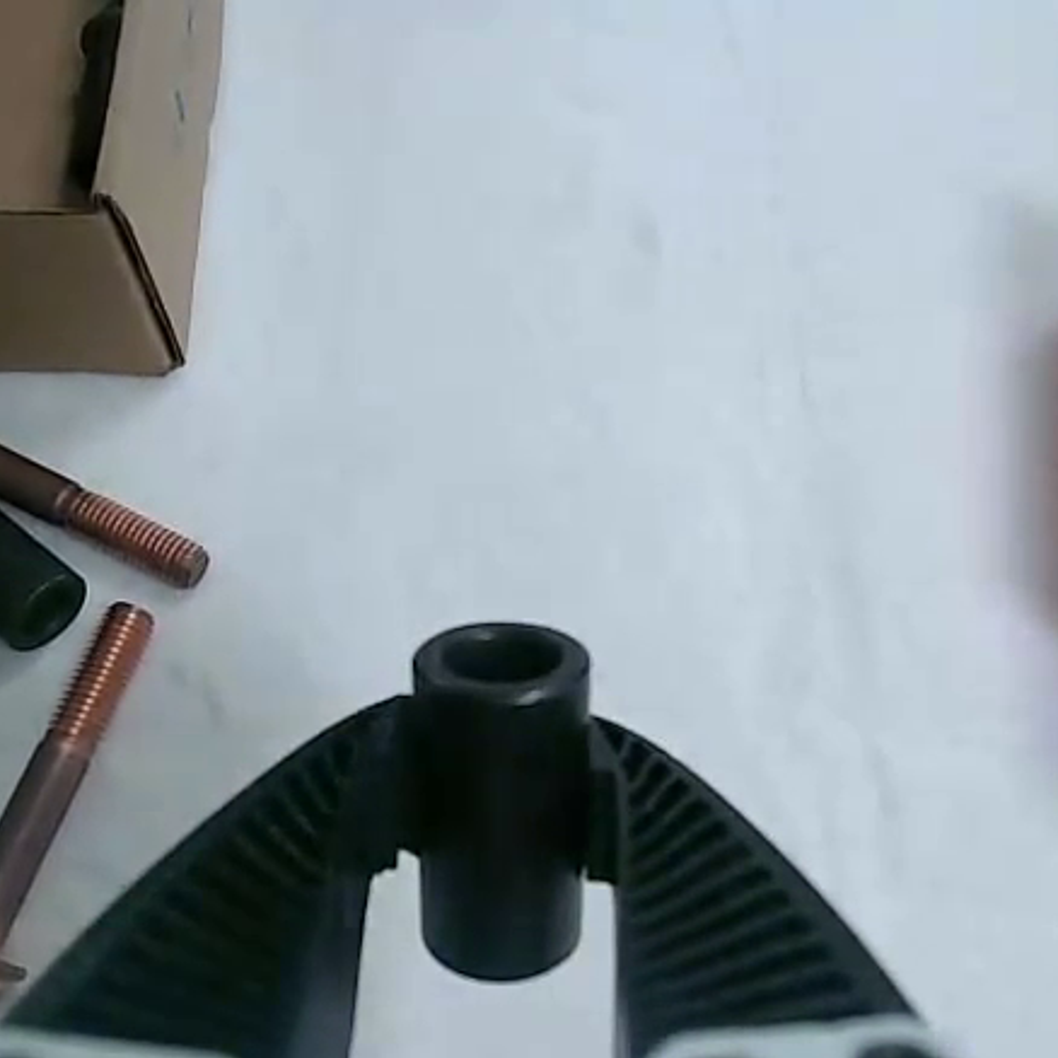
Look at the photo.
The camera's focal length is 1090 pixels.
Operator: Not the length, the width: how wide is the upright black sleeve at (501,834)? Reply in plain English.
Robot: 2.1 centimeters or so.
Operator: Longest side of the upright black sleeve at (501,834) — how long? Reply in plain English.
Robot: Looks like 4.4 centimeters.
